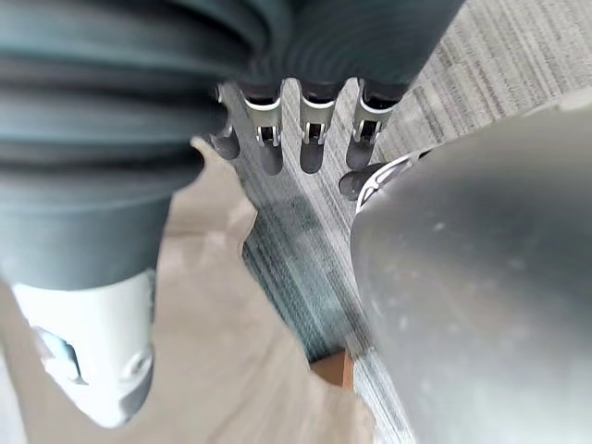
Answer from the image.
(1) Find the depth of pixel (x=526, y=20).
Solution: ~50.2 cm.
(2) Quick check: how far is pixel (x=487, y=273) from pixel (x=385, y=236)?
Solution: ~5.1 cm.
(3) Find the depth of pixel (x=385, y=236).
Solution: ~13.2 cm.
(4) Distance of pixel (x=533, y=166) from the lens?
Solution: ~9.6 cm.
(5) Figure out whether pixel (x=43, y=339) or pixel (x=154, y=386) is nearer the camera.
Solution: Pixel (x=43, y=339).
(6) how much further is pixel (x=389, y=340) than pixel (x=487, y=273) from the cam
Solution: ~3.1 cm.
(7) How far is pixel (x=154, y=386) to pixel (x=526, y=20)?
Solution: ~79.3 cm.
